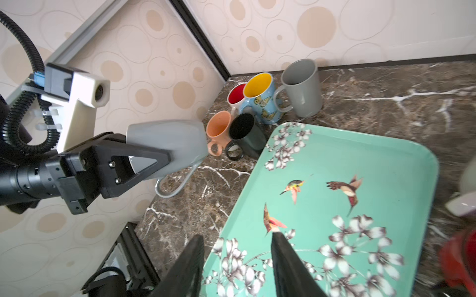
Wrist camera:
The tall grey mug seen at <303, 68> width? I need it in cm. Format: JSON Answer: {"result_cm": 10.5}
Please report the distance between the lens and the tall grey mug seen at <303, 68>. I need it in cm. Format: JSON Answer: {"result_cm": 40.6}
